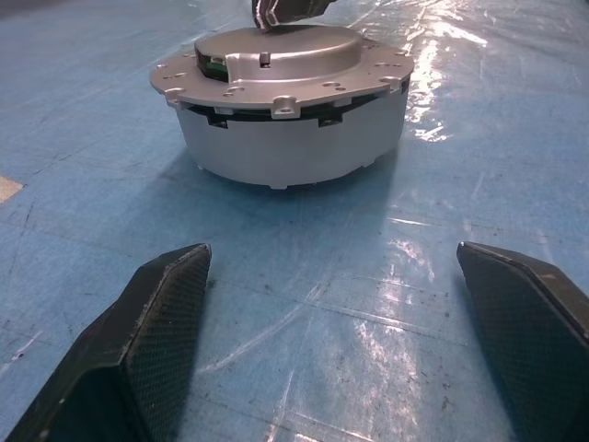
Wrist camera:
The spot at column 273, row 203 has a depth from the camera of 13.7 cm.
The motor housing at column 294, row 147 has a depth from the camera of 11.6 cm.
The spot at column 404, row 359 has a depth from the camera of 9.1 cm.
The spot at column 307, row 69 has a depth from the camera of 11.5 cm.
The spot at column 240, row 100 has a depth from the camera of 10.4 cm.
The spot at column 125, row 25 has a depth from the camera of 34.7 cm.
